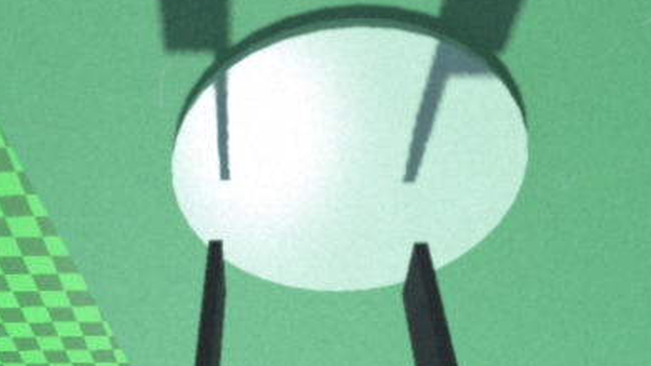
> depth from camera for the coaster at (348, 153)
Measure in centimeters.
14.8
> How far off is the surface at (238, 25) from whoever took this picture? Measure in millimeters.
127
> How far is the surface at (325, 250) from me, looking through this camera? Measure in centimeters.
17.1
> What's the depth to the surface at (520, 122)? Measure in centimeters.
14.4
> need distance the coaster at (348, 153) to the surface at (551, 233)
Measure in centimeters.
6.8
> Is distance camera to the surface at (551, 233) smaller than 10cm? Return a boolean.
False
